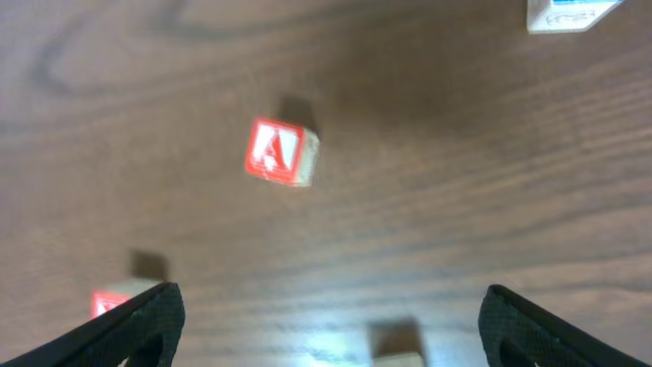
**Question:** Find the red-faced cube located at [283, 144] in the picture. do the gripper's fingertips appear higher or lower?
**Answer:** The gripper's fingertips are lower in the picture.

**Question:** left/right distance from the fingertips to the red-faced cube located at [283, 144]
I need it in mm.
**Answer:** Looks like 23 mm left.

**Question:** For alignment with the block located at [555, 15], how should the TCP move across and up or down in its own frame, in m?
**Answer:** To center the block located at [555, 15] on the tool axis, the gripper moves 0.111 m right and 0.076 m up.

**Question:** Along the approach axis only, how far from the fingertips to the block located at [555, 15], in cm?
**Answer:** About 10.9 cm, forward only.

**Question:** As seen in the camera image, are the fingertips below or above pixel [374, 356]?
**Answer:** The fingertips appear above pixel [374, 356] in the camera image.

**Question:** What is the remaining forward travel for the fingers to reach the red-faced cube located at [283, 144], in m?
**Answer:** Approximately 0.097 m.

